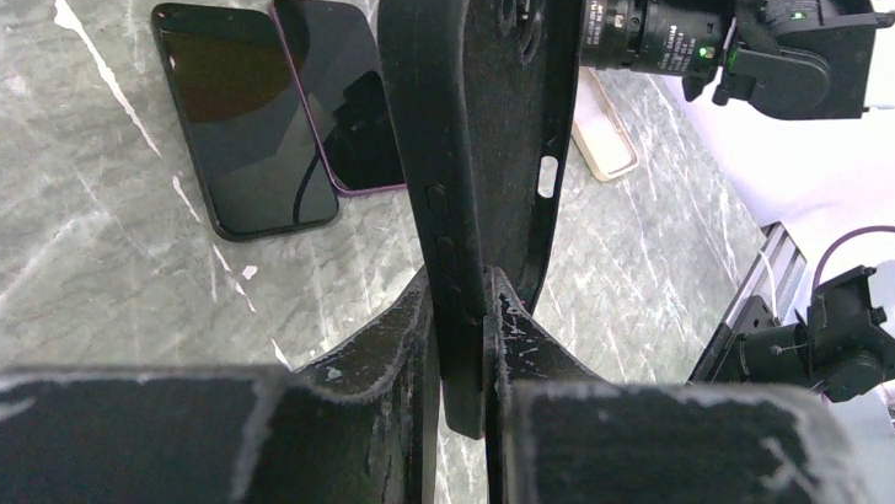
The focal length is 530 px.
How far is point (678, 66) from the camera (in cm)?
33.0
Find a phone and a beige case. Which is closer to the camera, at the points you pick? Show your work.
Phone: pixel (263, 181), depth ≈ 29.7 cm
Beige case: pixel (600, 135), depth ≈ 54.2 cm
Comparison: 29.7 < 54.2
Answer: phone
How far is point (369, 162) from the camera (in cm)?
34.7
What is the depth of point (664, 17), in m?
0.32
